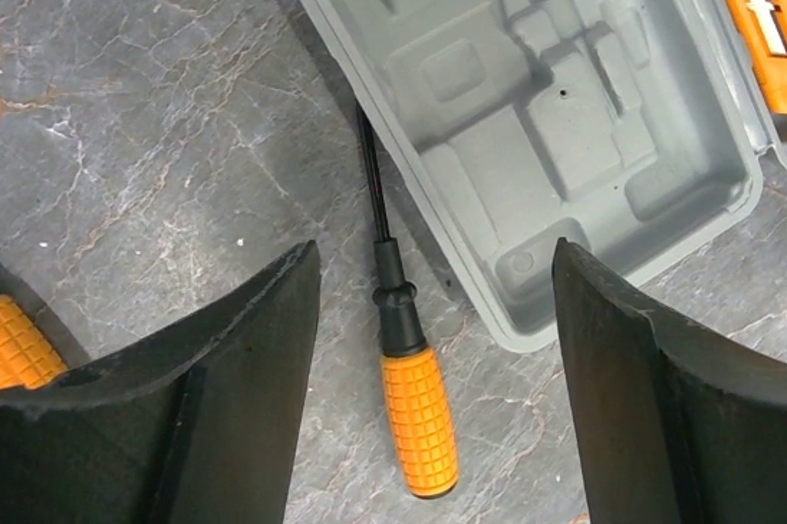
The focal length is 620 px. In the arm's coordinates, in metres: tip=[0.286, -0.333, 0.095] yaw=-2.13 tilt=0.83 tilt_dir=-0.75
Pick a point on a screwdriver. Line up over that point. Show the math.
Screwdriver: at (6, 355)
Where the gripper would land: (392, 215)
Gap right in the picture ≈ -0.121 m
Gap up in the picture ≈ -0.038 m
Picture right, in the arm's axes = (cos(yaw), sin(yaw)) = (cos(-2.13), sin(-2.13)) = (-0.531, -0.848)
Picture up, in the arm's axes = (-sin(yaw), cos(yaw)) = (0.848, -0.531)
Move = gap right · picture right + gap up · picture up = -0.121 · (-0.531, -0.848) + (-0.038) · (0.848, -0.531) = (0.032, 0.123) m
Target = tip + move = (0.286, -0.333) + (0.032, 0.123) = (0.318, -0.210) m
Distance to move = √(0.032² + 0.123²) = 0.127 m
Already lined up (within 0.02 m)? 0.127 ≥ 0.02, so no
